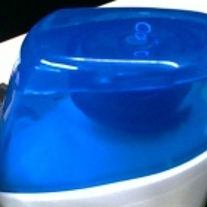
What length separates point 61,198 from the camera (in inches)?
2.77

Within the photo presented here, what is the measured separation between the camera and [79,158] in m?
0.068

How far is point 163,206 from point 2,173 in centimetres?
3.8

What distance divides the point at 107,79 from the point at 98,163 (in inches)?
0.74

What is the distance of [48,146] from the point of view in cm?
6.8

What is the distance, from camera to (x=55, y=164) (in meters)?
0.069

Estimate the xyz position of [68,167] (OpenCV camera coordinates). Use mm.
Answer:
(-8, 14, 69)

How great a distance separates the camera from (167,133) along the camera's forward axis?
0.069 m

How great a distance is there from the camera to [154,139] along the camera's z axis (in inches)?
2.70

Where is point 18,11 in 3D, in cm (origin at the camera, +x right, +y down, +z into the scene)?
(-26.8, -29.2, 98.7)

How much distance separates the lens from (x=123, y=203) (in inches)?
2.81

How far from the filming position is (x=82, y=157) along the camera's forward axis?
2.69 inches

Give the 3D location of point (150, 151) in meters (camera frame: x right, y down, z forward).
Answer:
(0.009, 0.010, 0.069)

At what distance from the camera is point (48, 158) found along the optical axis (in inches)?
2.73
